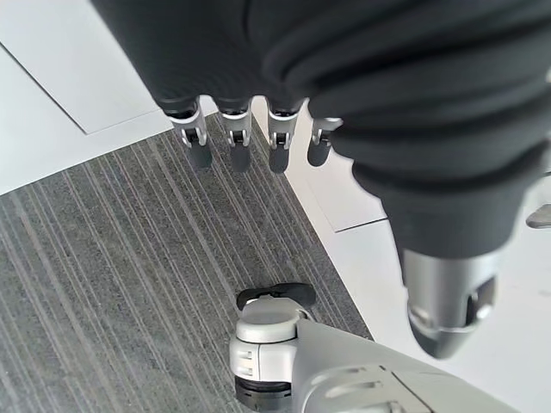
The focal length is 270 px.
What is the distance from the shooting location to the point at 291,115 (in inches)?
5.27

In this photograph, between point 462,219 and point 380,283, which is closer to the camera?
point 462,219

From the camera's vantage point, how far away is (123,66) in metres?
0.467

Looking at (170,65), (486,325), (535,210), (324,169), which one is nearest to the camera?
(170,65)

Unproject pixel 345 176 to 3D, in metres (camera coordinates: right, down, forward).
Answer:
(0.113, -0.080, 0.478)

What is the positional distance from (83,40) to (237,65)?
487mm

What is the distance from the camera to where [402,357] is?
13.7 cm

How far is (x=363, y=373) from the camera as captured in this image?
12.7 cm

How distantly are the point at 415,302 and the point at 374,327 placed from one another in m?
0.646

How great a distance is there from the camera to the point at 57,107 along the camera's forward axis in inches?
18.92

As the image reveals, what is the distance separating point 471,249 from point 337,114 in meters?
0.045

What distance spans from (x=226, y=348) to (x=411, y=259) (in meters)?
0.642

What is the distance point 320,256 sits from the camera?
704 millimetres

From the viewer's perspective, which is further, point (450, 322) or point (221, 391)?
point (221, 391)

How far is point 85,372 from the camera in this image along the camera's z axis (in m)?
0.568

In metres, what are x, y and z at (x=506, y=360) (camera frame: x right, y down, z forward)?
(0.286, 0.177, 0.341)

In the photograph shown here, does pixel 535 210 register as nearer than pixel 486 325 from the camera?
Yes

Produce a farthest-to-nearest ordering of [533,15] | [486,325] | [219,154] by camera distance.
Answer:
1. [219,154]
2. [486,325]
3. [533,15]

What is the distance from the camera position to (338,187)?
0.514m

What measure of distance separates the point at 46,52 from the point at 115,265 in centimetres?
41.1

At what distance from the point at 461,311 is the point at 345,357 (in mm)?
90

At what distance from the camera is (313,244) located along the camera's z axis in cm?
70.5

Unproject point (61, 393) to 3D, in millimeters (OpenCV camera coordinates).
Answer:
(-459, 358, 553)
